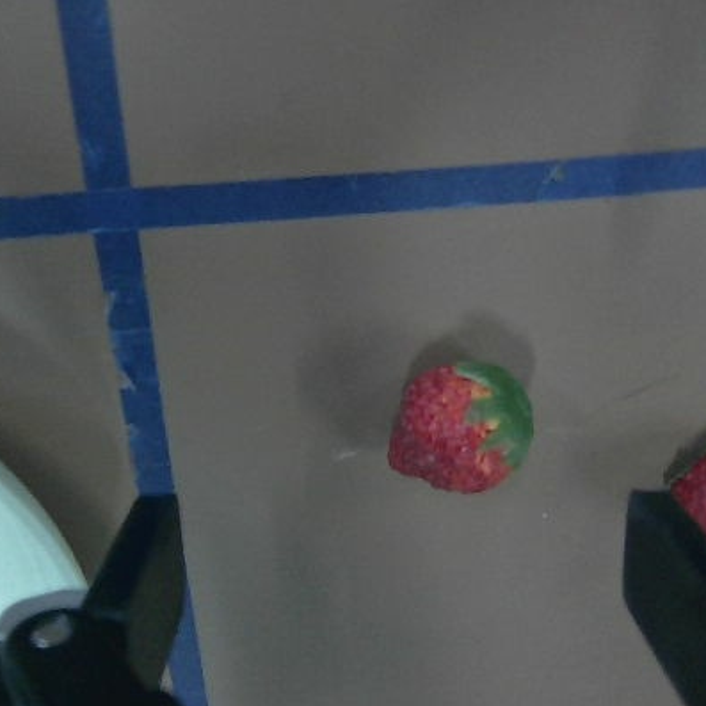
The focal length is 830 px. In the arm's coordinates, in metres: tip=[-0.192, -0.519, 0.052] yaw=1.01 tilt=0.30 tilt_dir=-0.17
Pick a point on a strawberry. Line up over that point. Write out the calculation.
Strawberry: pixel (465, 422)
Where the gripper would land: (365, 375)
Offset right in the picture ≈ 0.020 m
Offset up in the picture ≈ 0.000 m
Picture right, in the arm's axes = (cos(yaw), sin(yaw)) = (cos(1.01), sin(1.01)) = (0.532, 0.847)
Picture up, in the arm's axes = (-sin(yaw), cos(yaw)) = (-0.847, 0.532)
Move = offset right × picture right + offset up × picture up = 0.020 × (0.532, 0.847) + 0.000 × (-0.847, 0.532) = (0.011, 0.017) m
Goal = tip + move = (-0.192, -0.519) + (0.011, 0.017) = (-0.181, -0.502) m
Length of the move = √(0.011² + 0.017²) = 0.02025 m
Lined up already (within 0.02 m)? 0.02025 ≥ 0.02, so no
